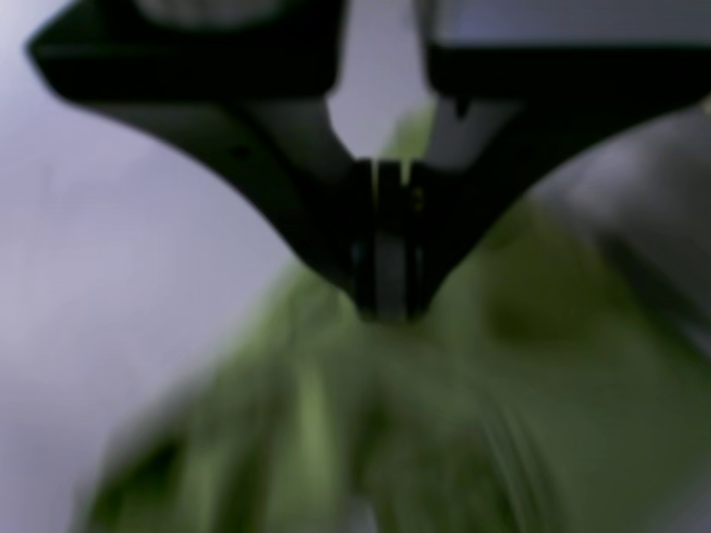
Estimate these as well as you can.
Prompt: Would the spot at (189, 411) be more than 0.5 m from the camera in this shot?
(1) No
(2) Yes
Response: (1) No

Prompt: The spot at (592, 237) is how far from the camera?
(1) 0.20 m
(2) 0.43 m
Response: (1) 0.20 m

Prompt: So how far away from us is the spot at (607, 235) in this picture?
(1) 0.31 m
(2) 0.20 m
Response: (2) 0.20 m

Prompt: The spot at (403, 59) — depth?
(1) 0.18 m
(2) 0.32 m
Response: (1) 0.18 m

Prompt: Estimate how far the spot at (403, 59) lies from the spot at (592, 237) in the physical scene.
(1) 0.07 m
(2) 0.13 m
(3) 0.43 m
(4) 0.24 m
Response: (2) 0.13 m

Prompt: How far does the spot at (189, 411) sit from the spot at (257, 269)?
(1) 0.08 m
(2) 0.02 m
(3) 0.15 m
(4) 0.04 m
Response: (1) 0.08 m

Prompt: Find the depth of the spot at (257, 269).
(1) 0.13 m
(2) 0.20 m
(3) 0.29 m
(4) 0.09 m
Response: (2) 0.20 m

